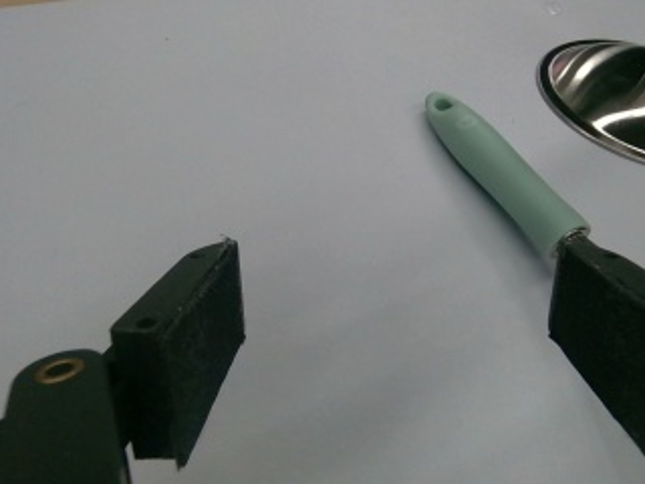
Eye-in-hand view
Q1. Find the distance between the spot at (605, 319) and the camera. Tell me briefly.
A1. Its depth is about 7.7cm.

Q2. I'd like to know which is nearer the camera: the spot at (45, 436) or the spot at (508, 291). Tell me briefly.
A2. Looks like the spot at (45, 436).

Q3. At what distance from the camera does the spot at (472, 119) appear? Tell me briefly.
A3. Depth: 22.7cm.

